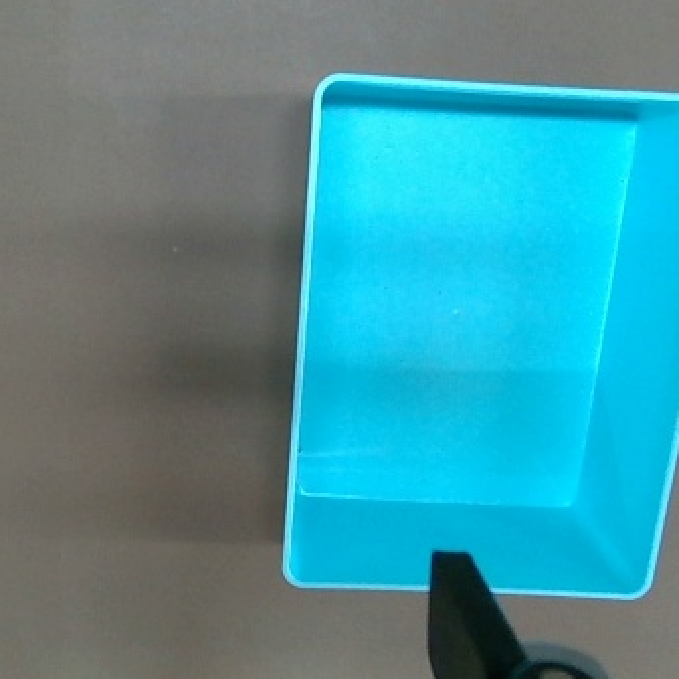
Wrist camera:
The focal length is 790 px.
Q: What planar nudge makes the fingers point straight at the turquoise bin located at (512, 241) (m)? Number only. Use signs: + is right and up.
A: (+0.192, +0.046)
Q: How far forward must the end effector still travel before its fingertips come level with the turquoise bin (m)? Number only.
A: 0.392
